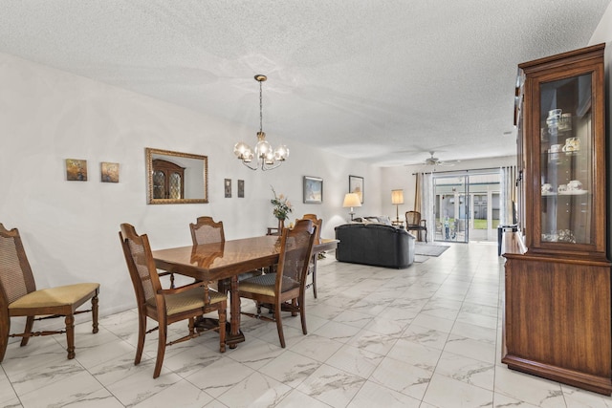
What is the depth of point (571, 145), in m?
1.968
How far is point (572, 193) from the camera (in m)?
1.945
